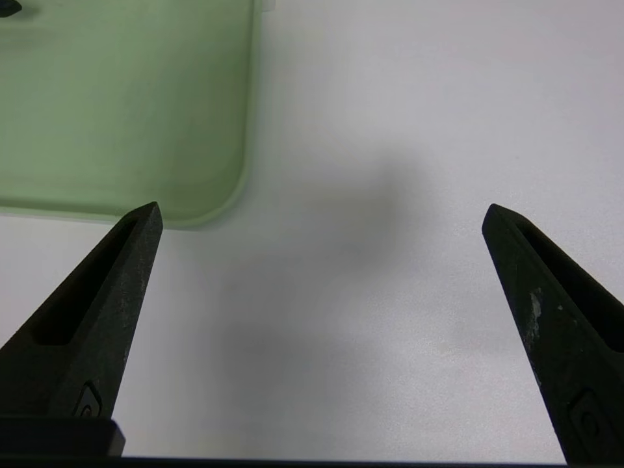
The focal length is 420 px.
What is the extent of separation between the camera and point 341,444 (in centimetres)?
21.4

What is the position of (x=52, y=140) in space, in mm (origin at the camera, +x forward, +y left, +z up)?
(223, 143, 52)

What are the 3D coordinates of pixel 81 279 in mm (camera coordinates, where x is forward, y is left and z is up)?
(88, 50, -10)

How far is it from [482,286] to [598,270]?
0.167 ft

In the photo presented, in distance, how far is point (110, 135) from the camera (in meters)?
0.219

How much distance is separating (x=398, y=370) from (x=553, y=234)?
96 millimetres

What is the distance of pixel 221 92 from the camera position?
0.212m

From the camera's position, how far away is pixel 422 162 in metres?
0.206

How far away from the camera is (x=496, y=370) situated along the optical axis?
0.674 ft

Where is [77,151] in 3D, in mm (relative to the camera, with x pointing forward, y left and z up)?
(221, 128, 45)

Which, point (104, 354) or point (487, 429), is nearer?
point (104, 354)

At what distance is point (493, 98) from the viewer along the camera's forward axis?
0.203m

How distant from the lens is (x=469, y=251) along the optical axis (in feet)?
0.673

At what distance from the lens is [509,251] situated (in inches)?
4.12

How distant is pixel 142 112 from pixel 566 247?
219mm

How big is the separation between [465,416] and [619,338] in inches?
5.86

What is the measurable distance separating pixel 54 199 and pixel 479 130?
22.3 cm

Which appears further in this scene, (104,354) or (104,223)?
(104,223)

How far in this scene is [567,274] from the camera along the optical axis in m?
0.090

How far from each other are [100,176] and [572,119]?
0.235 metres

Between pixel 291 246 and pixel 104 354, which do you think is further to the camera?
pixel 291 246
